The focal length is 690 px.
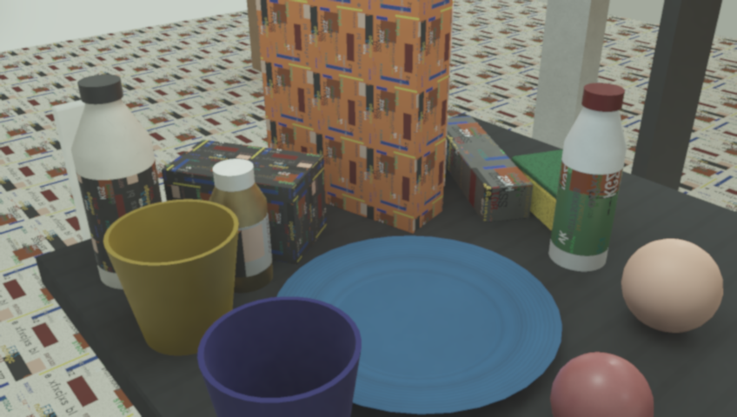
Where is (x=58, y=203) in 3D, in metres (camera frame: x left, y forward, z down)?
(1.162, 2.574, -0.018)

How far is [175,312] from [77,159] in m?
0.144

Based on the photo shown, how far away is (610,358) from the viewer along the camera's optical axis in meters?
0.391

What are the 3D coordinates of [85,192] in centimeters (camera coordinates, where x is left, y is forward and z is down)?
(21.3, 51.7, -1.2)

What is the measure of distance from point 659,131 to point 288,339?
5.164 ft

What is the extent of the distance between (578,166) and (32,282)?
6.568ft

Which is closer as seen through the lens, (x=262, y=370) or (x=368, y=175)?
(x=262, y=370)

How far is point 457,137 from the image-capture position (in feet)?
2.400

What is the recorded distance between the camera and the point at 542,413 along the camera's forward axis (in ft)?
1.412

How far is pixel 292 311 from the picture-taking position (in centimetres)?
38.9

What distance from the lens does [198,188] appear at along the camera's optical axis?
0.577m

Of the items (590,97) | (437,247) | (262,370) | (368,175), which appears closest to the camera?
(262,370)

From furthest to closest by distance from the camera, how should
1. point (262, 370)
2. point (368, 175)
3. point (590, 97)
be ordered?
point (368, 175) > point (590, 97) > point (262, 370)

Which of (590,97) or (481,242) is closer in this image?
(590,97)

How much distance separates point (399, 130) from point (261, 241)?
15.3cm

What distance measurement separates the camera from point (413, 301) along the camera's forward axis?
0.528m

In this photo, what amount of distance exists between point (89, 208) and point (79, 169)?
0.106 ft

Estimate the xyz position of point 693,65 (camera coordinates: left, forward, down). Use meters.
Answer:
(-0.815, 1.724, -0.359)

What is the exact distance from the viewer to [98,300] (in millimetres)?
539

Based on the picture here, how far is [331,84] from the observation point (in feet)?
2.011

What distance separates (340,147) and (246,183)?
0.473 feet

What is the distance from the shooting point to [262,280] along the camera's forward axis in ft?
1.804

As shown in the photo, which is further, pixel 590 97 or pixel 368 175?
pixel 368 175
